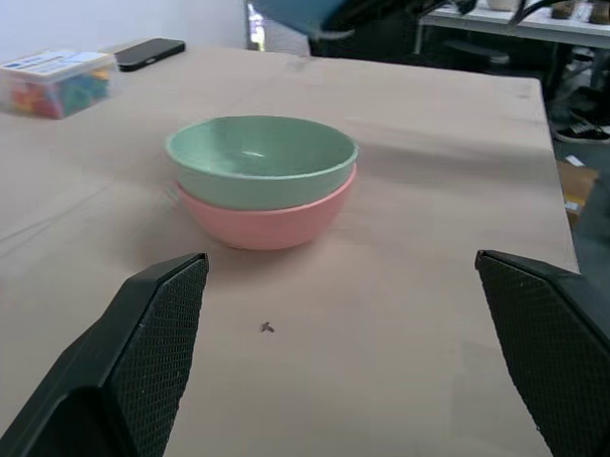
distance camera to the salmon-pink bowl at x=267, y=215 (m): 0.254
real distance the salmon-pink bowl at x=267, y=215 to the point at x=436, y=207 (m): 0.162
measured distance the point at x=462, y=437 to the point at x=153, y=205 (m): 0.290
